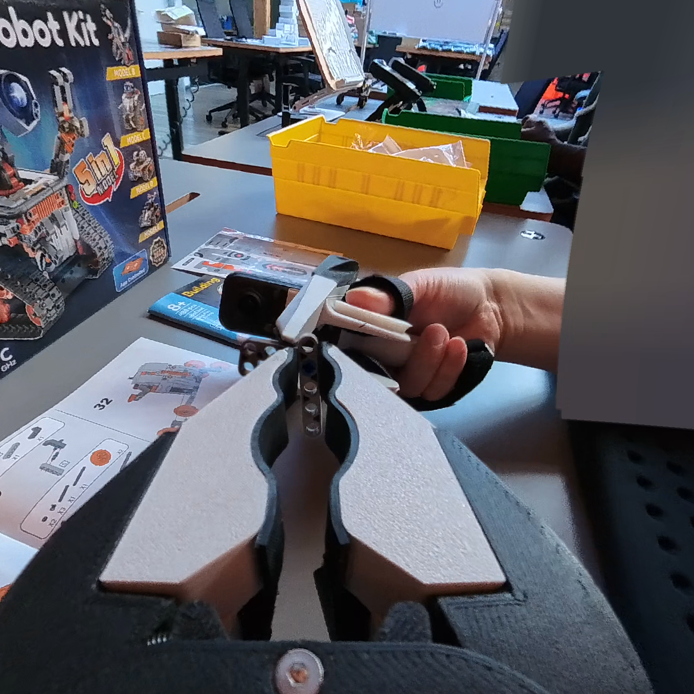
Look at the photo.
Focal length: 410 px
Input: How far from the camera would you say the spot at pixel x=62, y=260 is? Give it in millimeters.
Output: 320
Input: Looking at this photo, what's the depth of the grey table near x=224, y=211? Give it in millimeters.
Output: 625
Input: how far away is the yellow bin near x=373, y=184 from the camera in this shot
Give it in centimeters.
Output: 57.1
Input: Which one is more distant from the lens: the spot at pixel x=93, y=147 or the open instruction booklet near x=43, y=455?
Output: spot at pixel x=93, y=147
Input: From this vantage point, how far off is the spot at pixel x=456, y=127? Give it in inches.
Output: 36.7
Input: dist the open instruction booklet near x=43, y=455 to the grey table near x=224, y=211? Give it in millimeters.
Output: 473
